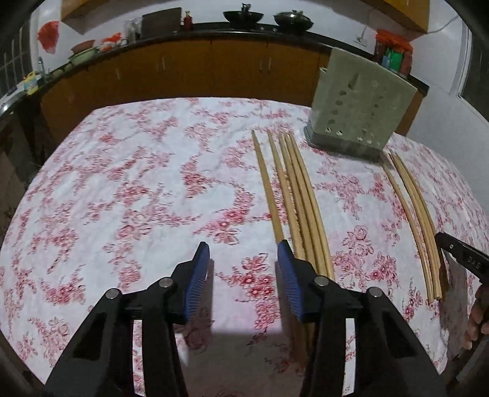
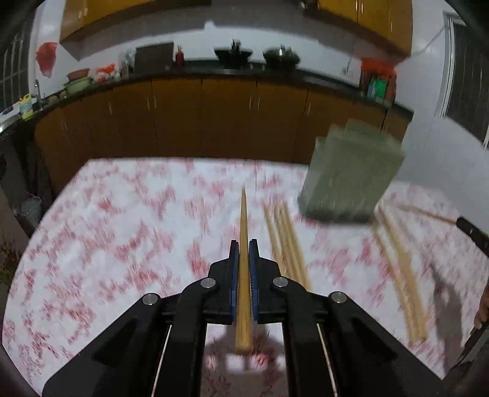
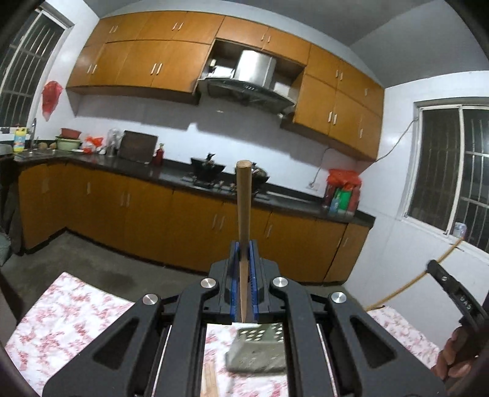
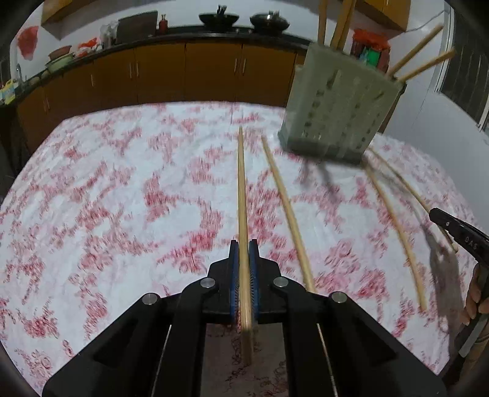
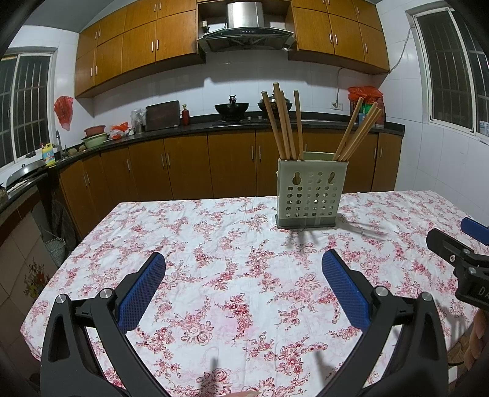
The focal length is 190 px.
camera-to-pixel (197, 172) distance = 155 centimetres
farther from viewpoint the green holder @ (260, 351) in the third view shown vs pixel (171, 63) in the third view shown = pixel (171, 63) in the third view shown
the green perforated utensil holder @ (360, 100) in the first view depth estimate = 18 centimetres
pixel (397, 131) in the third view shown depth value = 142 centimetres
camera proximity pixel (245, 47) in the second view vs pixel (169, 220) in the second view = pixel (169, 220) in the second view
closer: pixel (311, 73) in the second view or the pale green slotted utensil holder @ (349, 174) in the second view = the pale green slotted utensil holder @ (349, 174) in the second view
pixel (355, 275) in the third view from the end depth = 170 centimetres
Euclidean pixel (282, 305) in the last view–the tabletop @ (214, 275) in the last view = 12 centimetres
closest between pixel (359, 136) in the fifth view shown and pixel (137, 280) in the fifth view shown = pixel (137, 280) in the fifth view shown
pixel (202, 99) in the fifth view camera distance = 178 centimetres
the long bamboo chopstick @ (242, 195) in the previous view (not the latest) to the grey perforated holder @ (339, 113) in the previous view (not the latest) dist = 15 centimetres
